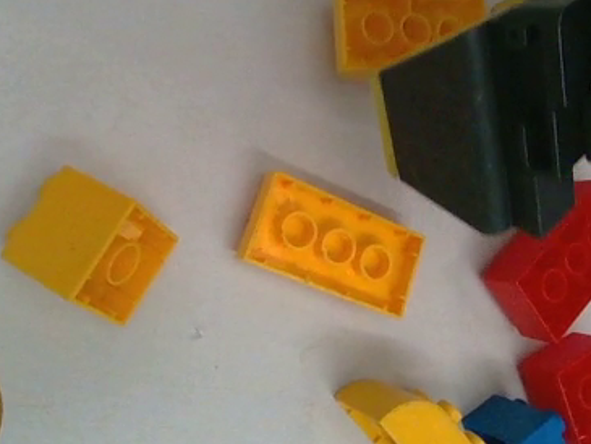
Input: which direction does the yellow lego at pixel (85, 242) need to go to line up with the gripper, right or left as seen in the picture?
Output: right
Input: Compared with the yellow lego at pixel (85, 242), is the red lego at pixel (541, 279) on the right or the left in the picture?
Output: right
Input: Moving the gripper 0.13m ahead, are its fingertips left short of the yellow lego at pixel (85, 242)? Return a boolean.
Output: False
